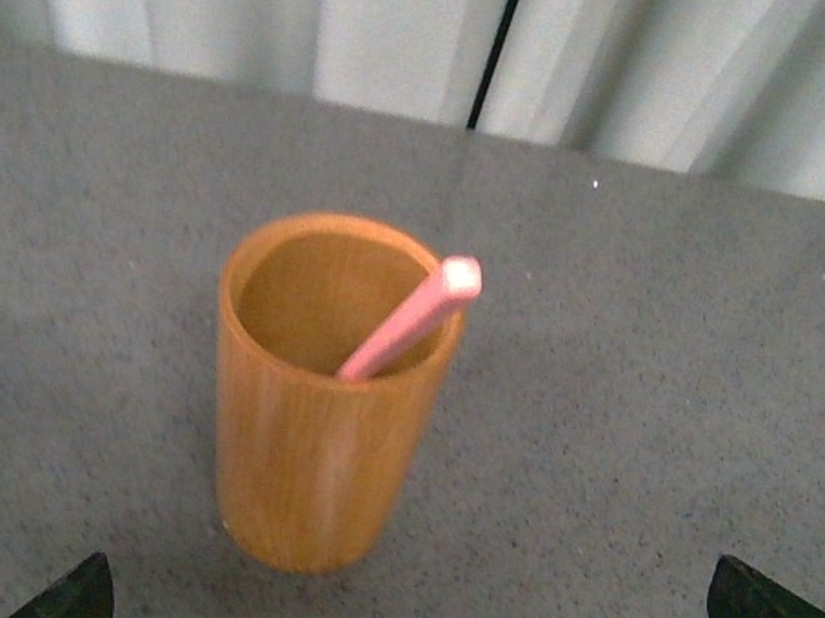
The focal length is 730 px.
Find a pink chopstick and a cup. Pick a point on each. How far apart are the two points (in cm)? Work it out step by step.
Pink chopstick: at (453, 286), depth ≈ 13.5 cm
Cup: at (315, 448), depth ≈ 22.6 cm
Gap in the image plane ≈ 4.5 cm
Depth gap = 22.6 - 13.5 = 9.1 cm
Distance = sqrt(gap in the image plane^2 + depth gap^2) = sqrt(4.5^2 + 9.1^2) = 10.2 cm
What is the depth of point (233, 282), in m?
0.240
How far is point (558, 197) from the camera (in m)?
0.517
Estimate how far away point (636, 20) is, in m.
0.503
